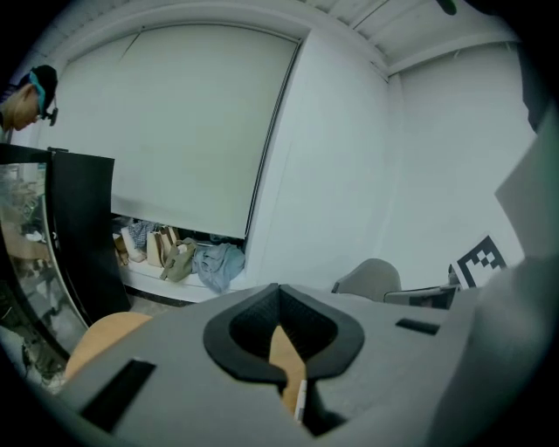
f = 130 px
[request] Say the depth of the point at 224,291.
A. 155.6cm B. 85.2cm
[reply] B. 85.2cm
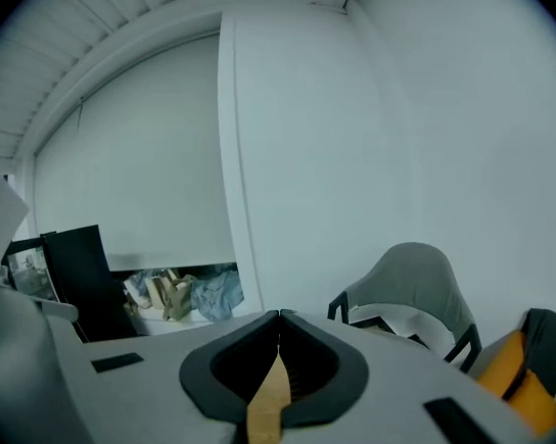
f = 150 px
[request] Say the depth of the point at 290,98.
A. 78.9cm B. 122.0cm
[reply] A. 78.9cm
